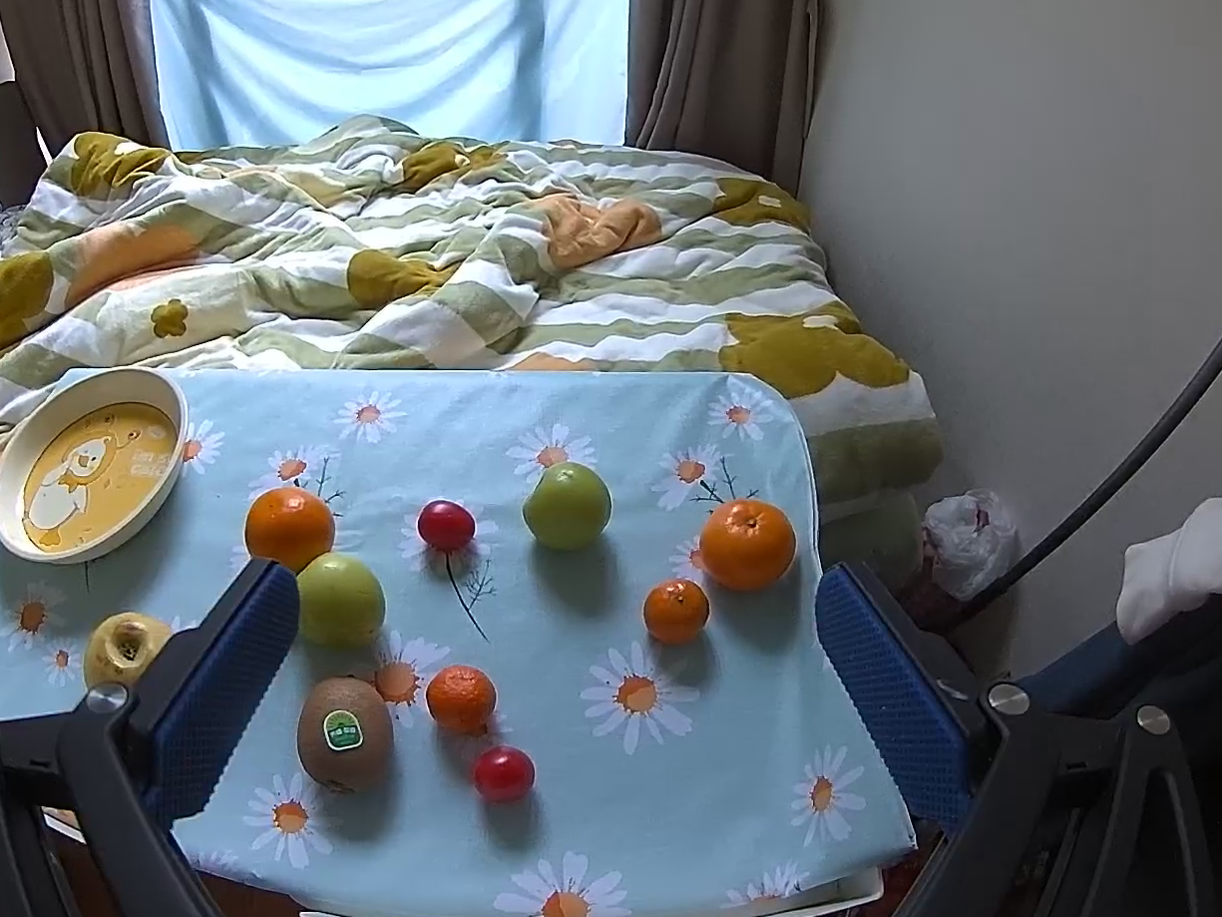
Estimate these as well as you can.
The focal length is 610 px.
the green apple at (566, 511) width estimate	47 millimeters
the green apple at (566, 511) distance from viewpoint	356 millimeters
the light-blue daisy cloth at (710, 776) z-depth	272 millimeters
